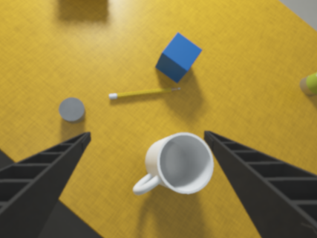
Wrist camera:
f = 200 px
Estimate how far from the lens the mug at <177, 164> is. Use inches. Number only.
13.3
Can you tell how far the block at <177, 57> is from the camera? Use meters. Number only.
0.327
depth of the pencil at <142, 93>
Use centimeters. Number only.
34.6
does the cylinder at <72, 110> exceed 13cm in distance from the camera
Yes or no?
yes
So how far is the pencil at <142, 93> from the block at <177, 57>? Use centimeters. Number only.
8.5
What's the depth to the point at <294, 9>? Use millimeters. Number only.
1773
